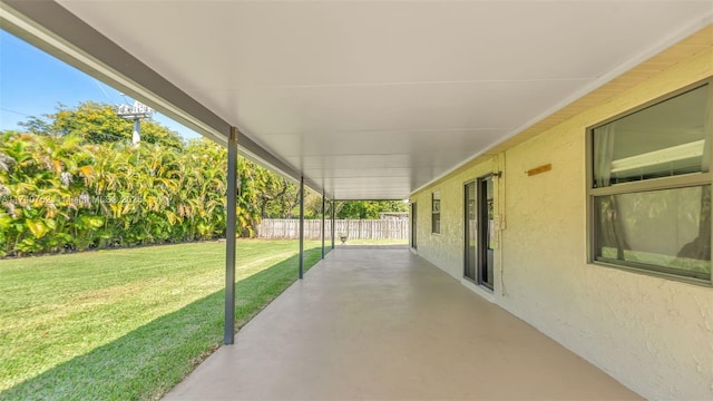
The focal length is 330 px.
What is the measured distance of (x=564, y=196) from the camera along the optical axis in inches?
142

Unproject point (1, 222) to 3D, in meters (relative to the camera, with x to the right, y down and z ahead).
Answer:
(-8.57, 0.52, 8.02)

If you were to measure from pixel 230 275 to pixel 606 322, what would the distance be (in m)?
3.73

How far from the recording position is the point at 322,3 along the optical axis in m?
1.63

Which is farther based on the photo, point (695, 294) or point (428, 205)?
point (428, 205)

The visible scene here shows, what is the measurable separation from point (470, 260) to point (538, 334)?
3020 millimetres

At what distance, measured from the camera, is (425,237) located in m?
11.5

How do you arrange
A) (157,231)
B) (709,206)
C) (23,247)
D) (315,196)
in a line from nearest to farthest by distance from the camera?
(709,206)
(23,247)
(157,231)
(315,196)

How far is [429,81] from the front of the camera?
2551mm

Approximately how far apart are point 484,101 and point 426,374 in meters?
2.47

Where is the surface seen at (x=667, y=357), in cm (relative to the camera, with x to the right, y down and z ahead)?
(219, 110, 234)

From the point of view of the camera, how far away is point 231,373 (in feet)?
9.55

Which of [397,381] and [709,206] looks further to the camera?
[397,381]

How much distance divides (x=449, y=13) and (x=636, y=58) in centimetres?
146

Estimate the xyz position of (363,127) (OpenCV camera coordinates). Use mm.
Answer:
(83, -837, 3809)

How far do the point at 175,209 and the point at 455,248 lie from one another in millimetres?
11522

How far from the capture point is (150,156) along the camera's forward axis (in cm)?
1255

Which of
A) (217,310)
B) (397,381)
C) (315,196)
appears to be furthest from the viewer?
(315,196)

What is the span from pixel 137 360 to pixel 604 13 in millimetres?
4473

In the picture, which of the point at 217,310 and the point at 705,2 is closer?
the point at 705,2

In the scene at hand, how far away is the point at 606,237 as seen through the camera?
3.06 meters

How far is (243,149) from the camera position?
453 centimetres

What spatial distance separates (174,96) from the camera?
2605 millimetres
